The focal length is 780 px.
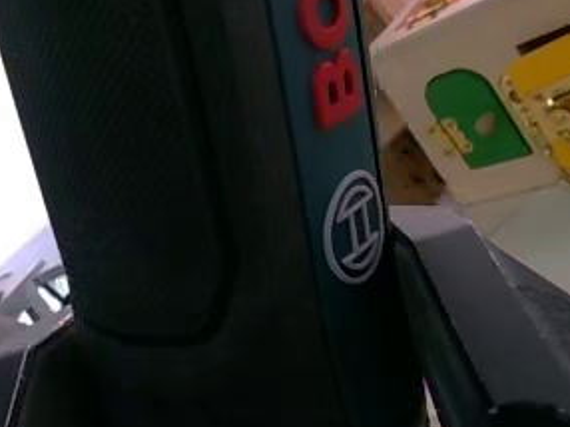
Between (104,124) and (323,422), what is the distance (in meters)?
0.034

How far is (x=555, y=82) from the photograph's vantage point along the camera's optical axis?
0.433 meters

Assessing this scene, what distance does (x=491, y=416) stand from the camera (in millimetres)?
59

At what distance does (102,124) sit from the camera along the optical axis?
0.063 metres

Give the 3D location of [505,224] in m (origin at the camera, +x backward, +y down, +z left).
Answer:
(-0.480, 0.007, -0.129)

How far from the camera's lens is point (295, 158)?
0.065 meters

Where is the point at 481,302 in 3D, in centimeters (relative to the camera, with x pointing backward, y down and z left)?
(-6.8, 0.8, -1.6)

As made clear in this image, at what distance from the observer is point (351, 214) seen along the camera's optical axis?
0.071 metres

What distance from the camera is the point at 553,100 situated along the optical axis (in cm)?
44.0

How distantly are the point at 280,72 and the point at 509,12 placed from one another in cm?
40.6

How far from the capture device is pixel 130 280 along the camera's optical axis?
2.70 inches

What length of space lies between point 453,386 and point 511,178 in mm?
450

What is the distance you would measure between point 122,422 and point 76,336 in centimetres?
1.0

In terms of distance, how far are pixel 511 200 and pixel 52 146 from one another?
46.9cm

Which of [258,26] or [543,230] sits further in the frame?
[543,230]

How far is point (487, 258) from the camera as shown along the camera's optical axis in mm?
74

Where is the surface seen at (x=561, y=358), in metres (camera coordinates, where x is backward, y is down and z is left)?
(-0.063, 0.011, -0.021)

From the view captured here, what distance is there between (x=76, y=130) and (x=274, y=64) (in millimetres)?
17

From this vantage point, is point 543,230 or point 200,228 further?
point 543,230

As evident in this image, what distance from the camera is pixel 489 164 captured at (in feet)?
1.643
